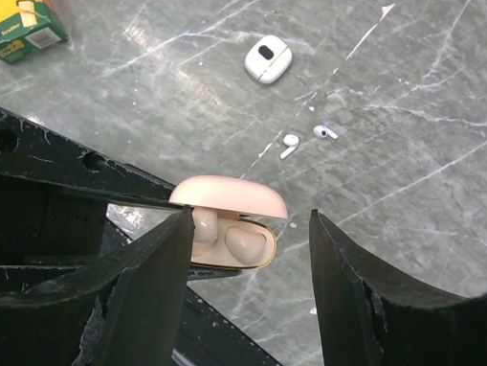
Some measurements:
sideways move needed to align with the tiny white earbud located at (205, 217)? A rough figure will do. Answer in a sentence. The lateral move that lines the hand up with the tiny white earbud located at (205, 217) is 0.02 m left.
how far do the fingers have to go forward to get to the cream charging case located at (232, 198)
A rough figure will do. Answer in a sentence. Moving straight along its axis, the tool tip reaches the level of the cream charging case located at (232, 198) after 0.01 m.
